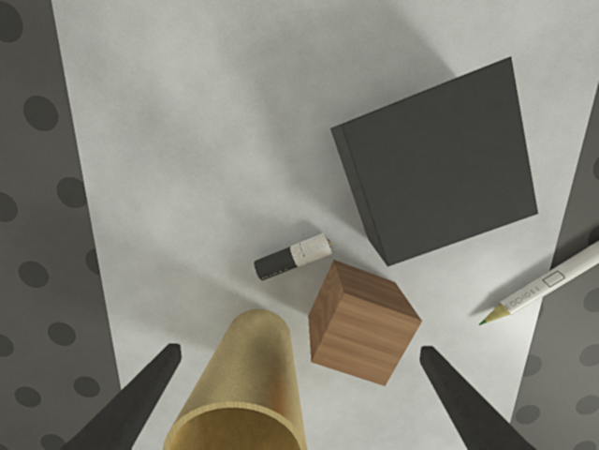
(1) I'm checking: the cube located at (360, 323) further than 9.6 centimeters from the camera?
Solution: Yep
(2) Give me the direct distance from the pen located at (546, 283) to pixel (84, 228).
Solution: 30.9 centimeters
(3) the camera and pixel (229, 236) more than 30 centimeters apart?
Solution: Nope
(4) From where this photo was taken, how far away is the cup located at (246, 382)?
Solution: 13.9 centimeters
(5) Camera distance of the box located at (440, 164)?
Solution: 14.2 centimeters
